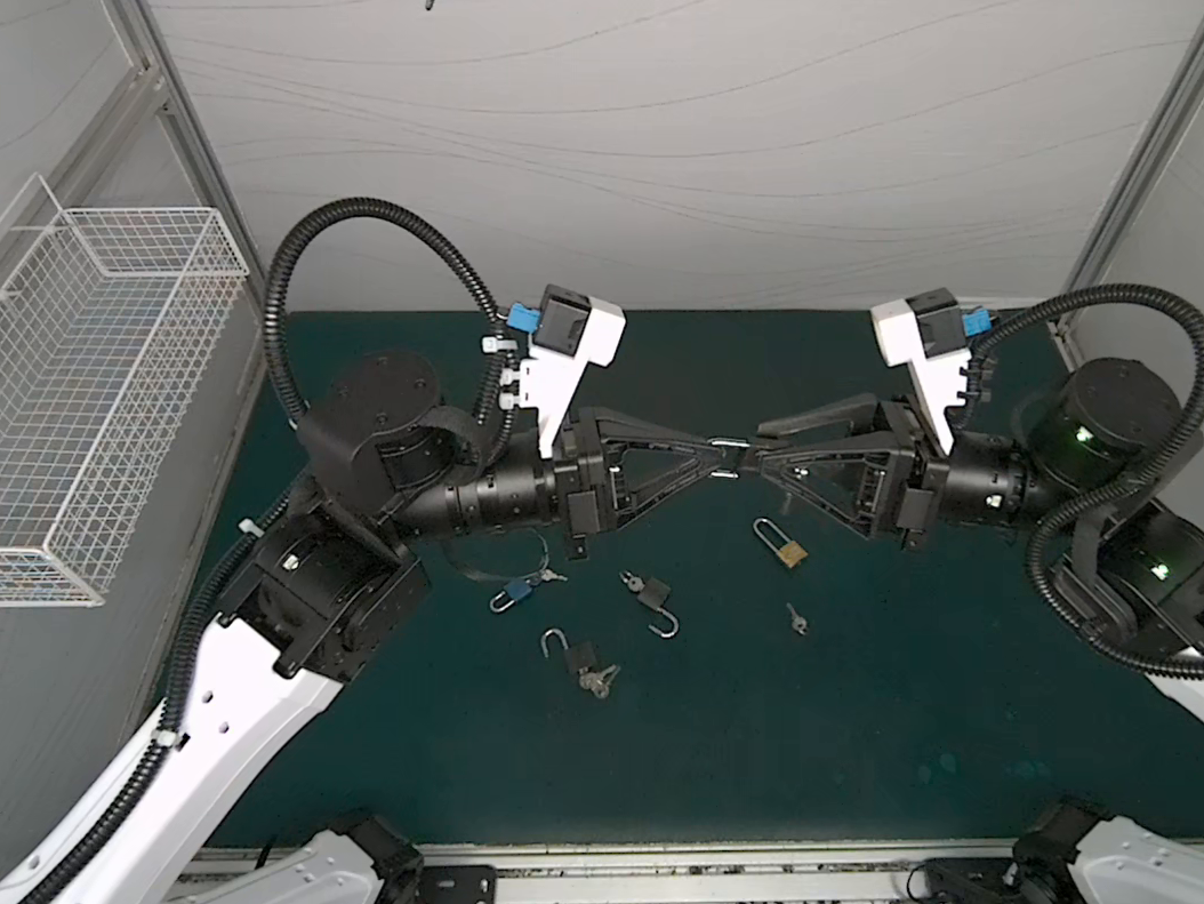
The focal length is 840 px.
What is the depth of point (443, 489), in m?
0.456
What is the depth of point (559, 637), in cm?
91.9
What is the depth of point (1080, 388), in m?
0.450
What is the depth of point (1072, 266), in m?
1.229
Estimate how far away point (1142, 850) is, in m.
0.620
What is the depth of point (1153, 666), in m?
0.443
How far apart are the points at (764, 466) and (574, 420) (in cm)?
12.6
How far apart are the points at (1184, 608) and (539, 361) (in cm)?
38.5
